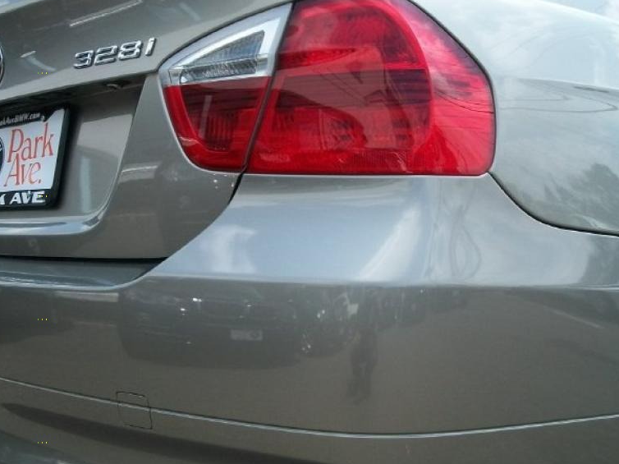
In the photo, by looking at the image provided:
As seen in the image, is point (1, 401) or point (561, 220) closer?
point (561, 220)

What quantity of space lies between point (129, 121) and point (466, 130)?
0.63 meters

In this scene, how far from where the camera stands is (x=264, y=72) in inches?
54.6

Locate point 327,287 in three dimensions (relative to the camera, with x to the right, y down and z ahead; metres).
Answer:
(0.03, 0.08, 1.24)

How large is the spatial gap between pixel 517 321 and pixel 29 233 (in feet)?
3.27

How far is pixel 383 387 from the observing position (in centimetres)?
122

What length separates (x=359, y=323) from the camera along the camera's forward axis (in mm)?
1219

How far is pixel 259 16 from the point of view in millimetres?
1410

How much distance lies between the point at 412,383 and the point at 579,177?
48 centimetres

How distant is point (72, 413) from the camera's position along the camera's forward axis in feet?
4.93

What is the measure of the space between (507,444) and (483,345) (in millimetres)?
169

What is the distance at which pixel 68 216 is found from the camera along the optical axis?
1657 millimetres

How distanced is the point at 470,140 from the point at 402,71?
0.51 feet

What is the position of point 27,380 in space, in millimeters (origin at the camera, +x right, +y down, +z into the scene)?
(-532, 280, 1558)

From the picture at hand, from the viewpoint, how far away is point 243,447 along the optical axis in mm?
1323

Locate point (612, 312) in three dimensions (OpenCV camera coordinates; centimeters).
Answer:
(51, 13, 140)

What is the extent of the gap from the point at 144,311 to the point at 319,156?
1.26 ft

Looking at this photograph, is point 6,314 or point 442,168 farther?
point 6,314

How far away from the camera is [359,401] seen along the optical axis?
1228 millimetres

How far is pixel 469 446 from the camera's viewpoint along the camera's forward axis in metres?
1.27
